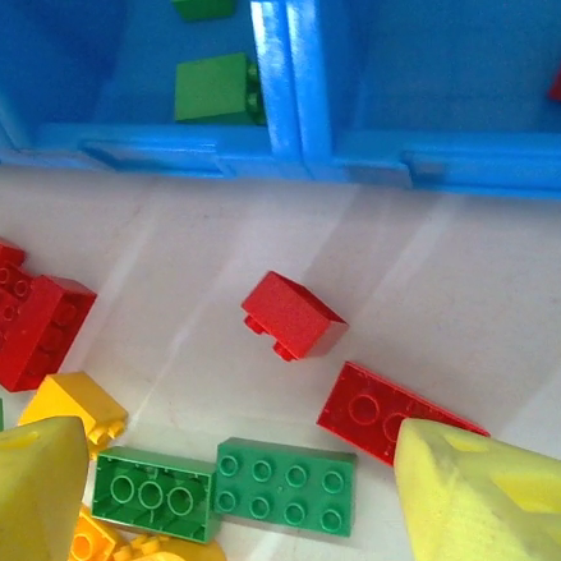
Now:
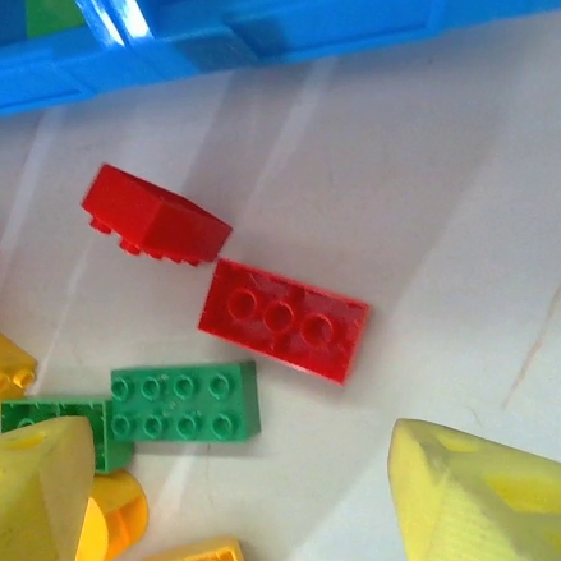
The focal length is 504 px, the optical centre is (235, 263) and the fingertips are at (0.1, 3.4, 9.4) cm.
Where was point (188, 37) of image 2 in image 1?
[363, 164]
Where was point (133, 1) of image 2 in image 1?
[323, 128]
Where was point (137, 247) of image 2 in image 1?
[292, 353]
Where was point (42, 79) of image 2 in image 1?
[192, 160]
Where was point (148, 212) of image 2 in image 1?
[310, 325]
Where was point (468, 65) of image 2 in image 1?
out of view
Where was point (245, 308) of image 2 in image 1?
[366, 413]
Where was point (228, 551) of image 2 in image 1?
out of view
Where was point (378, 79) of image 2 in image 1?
[509, 218]
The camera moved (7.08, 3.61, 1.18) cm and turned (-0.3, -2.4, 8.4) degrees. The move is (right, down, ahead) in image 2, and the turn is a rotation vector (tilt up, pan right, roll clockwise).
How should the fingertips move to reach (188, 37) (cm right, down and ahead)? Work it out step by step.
In image 1: (363, 164)
Lens distortion: small
With the camera's turn undone = (363, 164) rotated by (0.3, 2.4, -8.4) degrees = (369, 141)
Parallax in x = 369 − 188 = 181 px
Pixels from centre = 369 − 235 = 134 px
Depth = (focal length × move right − pixels from centre × move ahead) / parallax = (504 × 7.08 − 134 × 1.18) / 181 = (3568.32 − 158.12) / 181 = 3410.2 / 181 = 18.8 cm
Right of the camera = (x − centre x) × depth / focal length = (188 − 235) × 18.8 / 504 = -1.8 cm
Down from the camera = (y − centre y) × depth / focal length = (37 − 263) × 18.8 / 504 = -8.4 cm
Offset = (right, down, depth) − fingertips = (-1.8, -8.4, 18.8) − (0.1, 3.4, 9.4) = (-1.9, -11.8, 9.4) cm
Between the fingers? no
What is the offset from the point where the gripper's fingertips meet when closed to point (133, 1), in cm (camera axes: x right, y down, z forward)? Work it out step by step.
In image 1: (323, 128)
Lens distortion: small
With the camera's turn undone = (323, 128) rotated by (0.3, 2.4, -8.4) degrees = (324, 111)
Parallax in x = 324 − 133 = 191 px
Pixels from centre = 324 − 235 = 89 px
Depth = (focal length × move right − pixels from centre × move ahead) / parallax = (504 × 7.08 − 89 × 1.18) / 191 = (3568.32 − 105.02) / 191 = 3463.3 / 191 = 18.1 cm
Right of the camera = (x − centre x) × depth / focal length = (133 − 235) × 18.1 / 504 = -3.7 cm
Down from the camera = (y − centre y) × depth / focal length = (1 − 263) × 18.1 / 504 = -9.4 cm
Offset = (right, down, depth) − fingertips = (-3.7, -9.4, 18.1) − (0.1, 3.4, 9.4) = (-3.8, -12.8, 8.7) cm
Between the fingers? no
